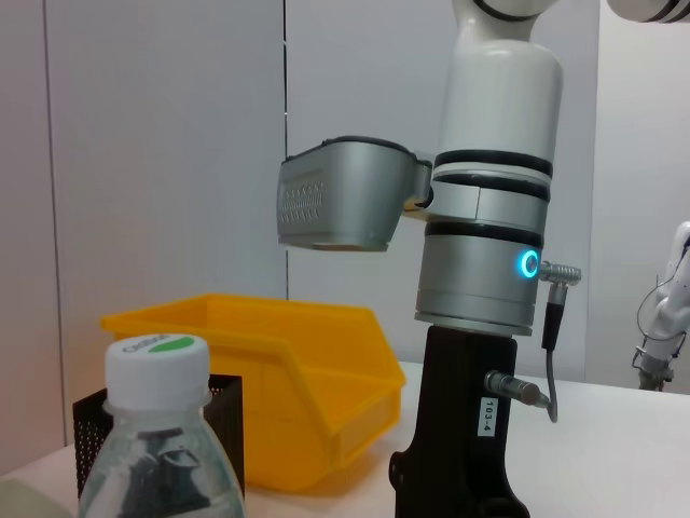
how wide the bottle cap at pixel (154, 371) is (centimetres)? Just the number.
3.2
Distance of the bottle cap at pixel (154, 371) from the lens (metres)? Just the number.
0.206
